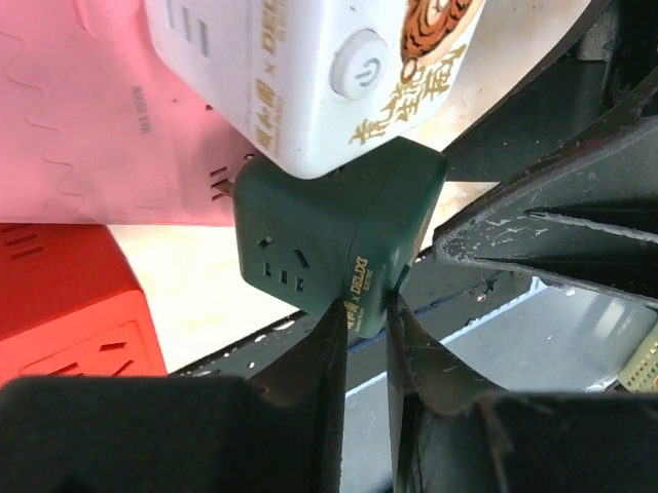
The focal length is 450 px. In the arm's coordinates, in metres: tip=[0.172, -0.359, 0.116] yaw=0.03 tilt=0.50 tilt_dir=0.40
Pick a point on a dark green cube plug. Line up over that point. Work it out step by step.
Dark green cube plug: pixel (332, 228)
Going straight down, the gripper lands at: (368, 304)
Offset right in the picture ≈ -0.009 m
Offset up in the picture ≈ 0.032 m
Picture right, in the arm's axes = (cos(yaw), sin(yaw)) = (cos(0.03), sin(0.03)) = (1.000, 0.030)
Picture up, in the arm's axes = (-sin(yaw), cos(yaw)) = (-0.030, 1.000)
Move = offset right × picture right + offset up × picture up = -0.009 × (1.000, 0.030) + 0.032 × (-0.030, 1.000) = (-0.010, 0.032) m
Target = tip + move = (0.172, -0.359) + (-0.010, 0.032) = (0.162, -0.327) m
Distance to move = √((-0.010)² + 0.032²) = 0.034 m
Already lined up (within 0.02 m)? 0.034 ≥ 0.02, so no
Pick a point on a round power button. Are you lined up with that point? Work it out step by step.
Round power button: pixel (359, 62)
Going straight down, the gripper lands at: (368, 304)
Offset right in the picture ≈ -0.007 m
Offset up in the picture ≈ 0.082 m
Picture right, in the arm's axes = (cos(yaw), sin(yaw)) = (cos(0.03), sin(0.03)) = (1.000, 0.030)
Picture up, in the arm's axes = (-sin(yaw), cos(yaw)) = (-0.030, 1.000)
Move = offset right × picture right + offset up × picture up = -0.007 × (1.000, 0.030) + 0.082 × (-0.030, 1.000) = (-0.009, 0.082) m
Target = tip + move = (0.172, -0.359) + (-0.009, 0.082) = (0.163, -0.277) m
Distance to move = √((-0.009)² + 0.082²) = 0.082 m
Lined up (within 0.02 m)? 0.082 ≥ 0.02, so no
